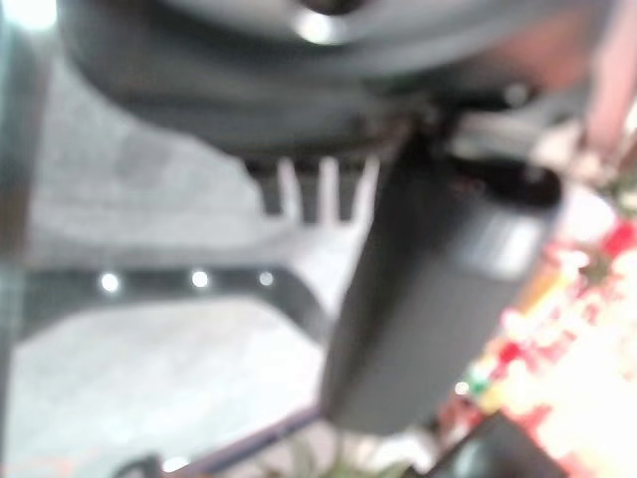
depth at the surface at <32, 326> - 17.8 cm.
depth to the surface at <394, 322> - 6.2 cm.
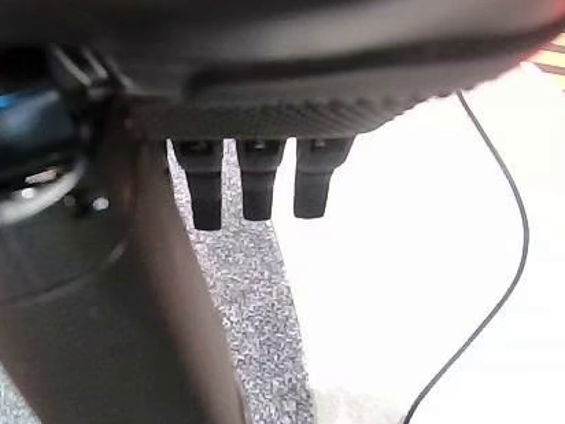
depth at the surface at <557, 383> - 51.8 cm.
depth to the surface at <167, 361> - 6.1 cm.
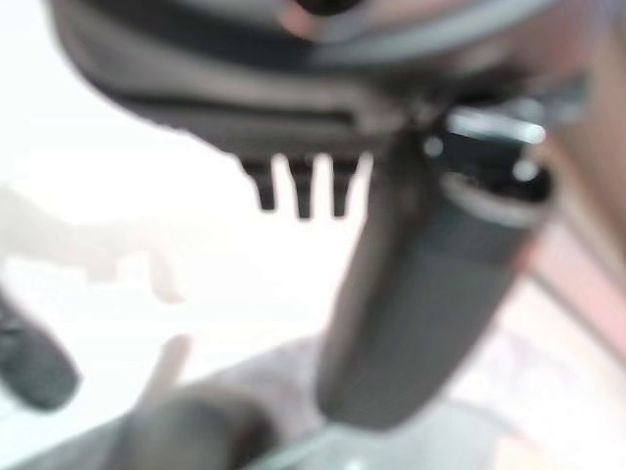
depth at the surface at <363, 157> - 7.0 cm.
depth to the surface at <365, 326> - 6.5 cm.
